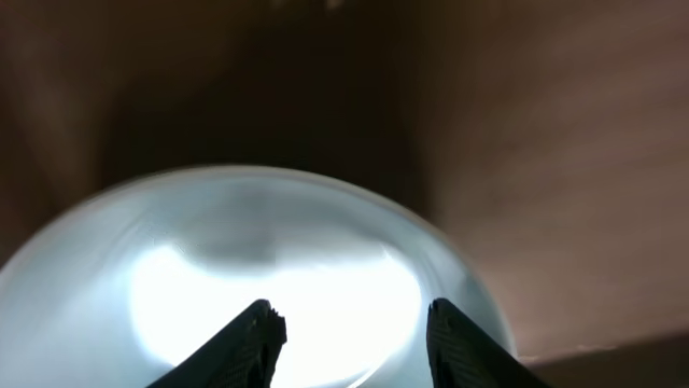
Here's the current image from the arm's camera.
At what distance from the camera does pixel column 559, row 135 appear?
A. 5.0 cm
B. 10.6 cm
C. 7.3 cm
B
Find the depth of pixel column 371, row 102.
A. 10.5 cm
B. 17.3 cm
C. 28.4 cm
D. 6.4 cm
A
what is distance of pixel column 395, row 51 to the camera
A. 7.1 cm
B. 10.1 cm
B
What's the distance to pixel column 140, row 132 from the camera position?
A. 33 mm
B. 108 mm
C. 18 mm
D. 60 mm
B
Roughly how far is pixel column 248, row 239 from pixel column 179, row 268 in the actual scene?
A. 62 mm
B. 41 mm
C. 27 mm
C
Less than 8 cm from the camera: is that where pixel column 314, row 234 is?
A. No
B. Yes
A
